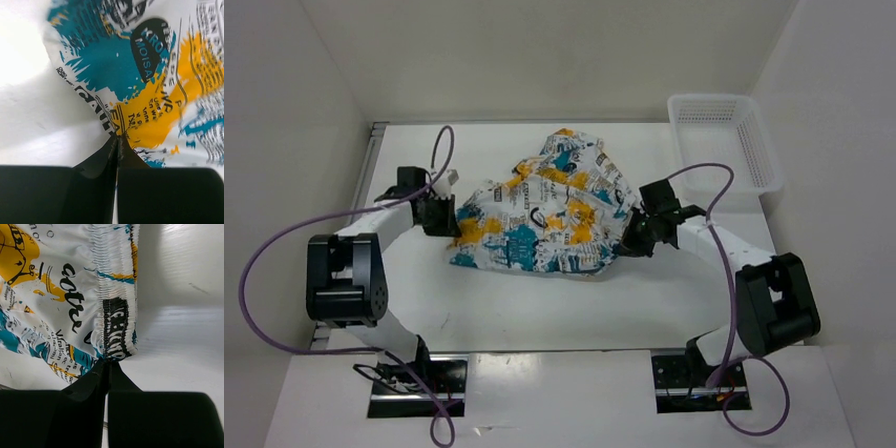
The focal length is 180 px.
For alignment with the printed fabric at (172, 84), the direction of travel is right.
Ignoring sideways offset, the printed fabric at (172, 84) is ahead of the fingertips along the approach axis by 4.7 centimetres.
